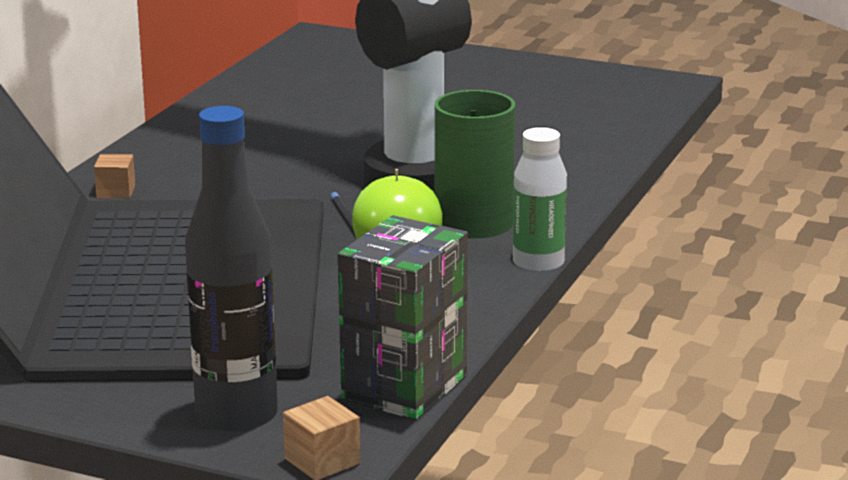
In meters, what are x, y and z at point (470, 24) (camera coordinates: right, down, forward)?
(0.042, -0.192, 1.716)

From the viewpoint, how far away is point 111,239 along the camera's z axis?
1647 millimetres

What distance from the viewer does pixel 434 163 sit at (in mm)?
1743

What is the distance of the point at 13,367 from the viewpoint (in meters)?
1.437

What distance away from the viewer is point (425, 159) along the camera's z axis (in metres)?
1.745

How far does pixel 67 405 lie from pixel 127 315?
0.125 m

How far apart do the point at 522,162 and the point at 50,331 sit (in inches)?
16.07

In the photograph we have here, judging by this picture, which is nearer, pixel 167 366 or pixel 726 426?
pixel 167 366

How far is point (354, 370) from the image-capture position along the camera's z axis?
1399 millimetres

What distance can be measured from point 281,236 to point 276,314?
0.491 feet

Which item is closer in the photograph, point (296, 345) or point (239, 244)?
point (239, 244)

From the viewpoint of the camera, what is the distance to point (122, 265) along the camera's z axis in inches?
63.07

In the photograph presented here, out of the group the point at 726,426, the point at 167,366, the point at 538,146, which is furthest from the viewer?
the point at 726,426

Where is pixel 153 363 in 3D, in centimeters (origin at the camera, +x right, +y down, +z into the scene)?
(-20.3, 9.3, 144.4)

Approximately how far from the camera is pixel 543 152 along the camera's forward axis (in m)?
1.580

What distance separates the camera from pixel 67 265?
1.602 m

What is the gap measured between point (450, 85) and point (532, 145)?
0.467 metres
